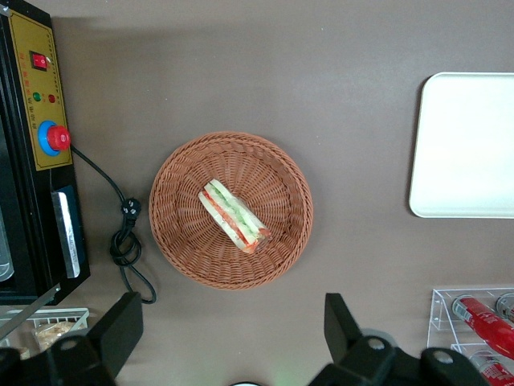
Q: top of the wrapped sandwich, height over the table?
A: 13.0cm
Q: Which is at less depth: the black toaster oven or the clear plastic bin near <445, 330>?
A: the black toaster oven
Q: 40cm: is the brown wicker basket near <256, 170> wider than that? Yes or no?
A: no
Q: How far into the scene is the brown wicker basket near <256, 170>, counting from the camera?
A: 58.0cm
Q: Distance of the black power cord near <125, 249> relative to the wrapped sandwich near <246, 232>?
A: 29.1cm
